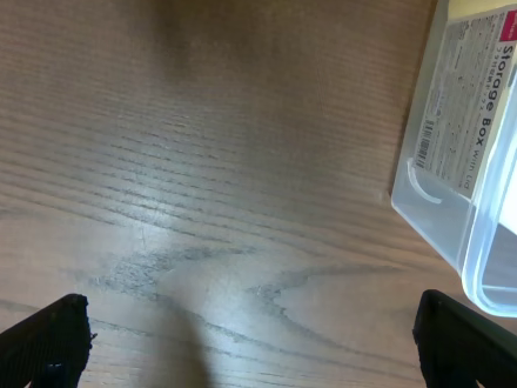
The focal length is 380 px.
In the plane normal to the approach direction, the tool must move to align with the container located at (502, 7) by 0.108 meters right and 0.066 meters up.
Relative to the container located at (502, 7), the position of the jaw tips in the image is lower.
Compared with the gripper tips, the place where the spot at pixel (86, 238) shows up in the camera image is higher.
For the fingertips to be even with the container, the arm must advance 0.102 meters.
